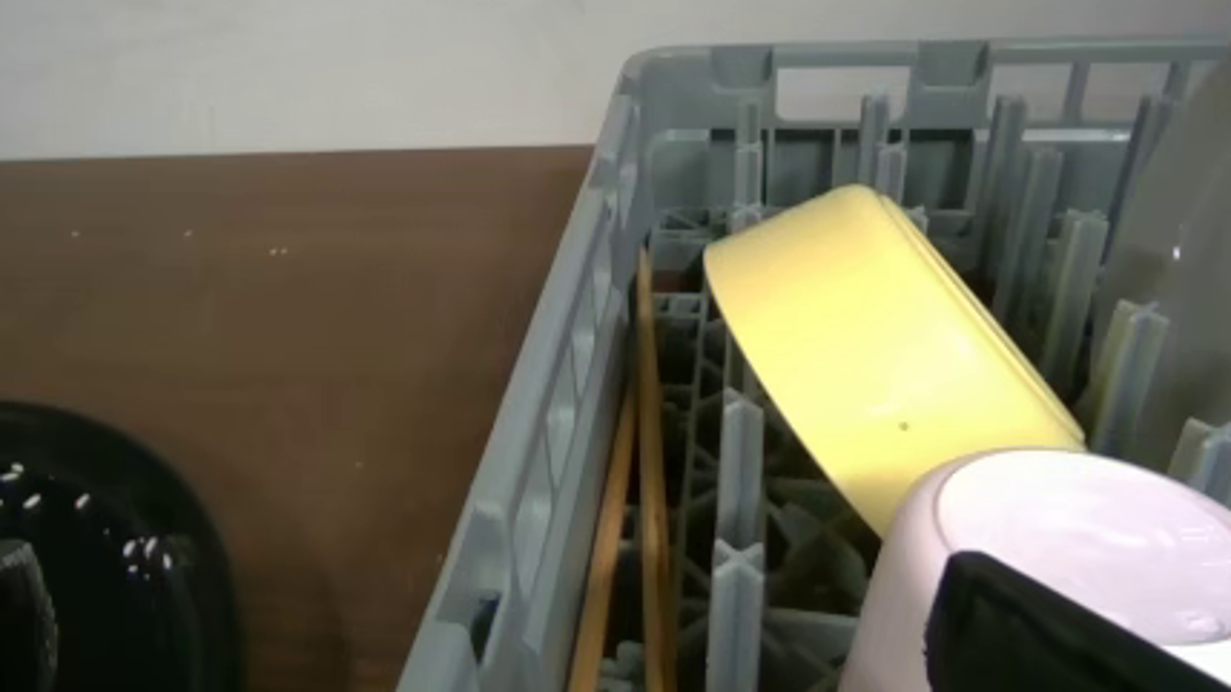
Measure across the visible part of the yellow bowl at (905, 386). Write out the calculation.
Physical size ≈ 5.4 cm
Opposite edges: (794, 429), (967, 292)
Size in the image = √((967 - 794)² + (429 - 292)²) = 221 px
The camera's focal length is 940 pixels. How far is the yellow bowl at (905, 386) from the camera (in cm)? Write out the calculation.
Depth = focal length × physical size / size in the image = 940 × 5.4 / 221 = 23.0 cm
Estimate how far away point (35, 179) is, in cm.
69.1
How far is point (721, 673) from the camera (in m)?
0.197
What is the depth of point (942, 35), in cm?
56.4
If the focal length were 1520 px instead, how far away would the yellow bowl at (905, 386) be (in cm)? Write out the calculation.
Depth = focal length × physical size / size in the image = 1520 × 5.4 / 221 = 37.1 cm
